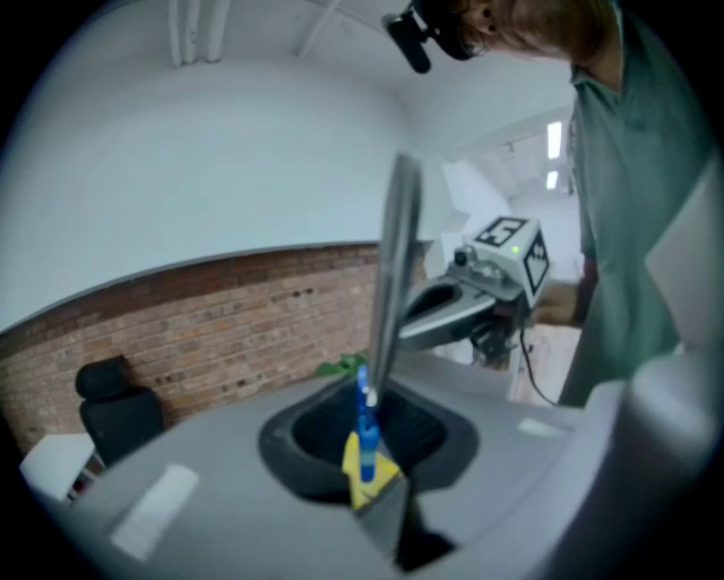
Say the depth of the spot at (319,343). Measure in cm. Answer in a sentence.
The distance from the camera to the spot at (319,343) is 86.9 centimeters.
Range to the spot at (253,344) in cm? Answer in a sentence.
The camera is separated from the spot at (253,344) by 68.4 centimeters.
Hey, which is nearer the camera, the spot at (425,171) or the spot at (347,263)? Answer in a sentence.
Of the spot at (425,171) and the spot at (347,263), the one in front from the camera's view is the spot at (347,263).
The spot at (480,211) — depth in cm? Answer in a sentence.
In this image, the depth of the spot at (480,211) is roughly 218.8 centimeters.
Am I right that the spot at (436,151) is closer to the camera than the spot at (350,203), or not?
no
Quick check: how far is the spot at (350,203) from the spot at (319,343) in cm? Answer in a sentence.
The distance from the spot at (350,203) to the spot at (319,343) is 75.9 centimeters.
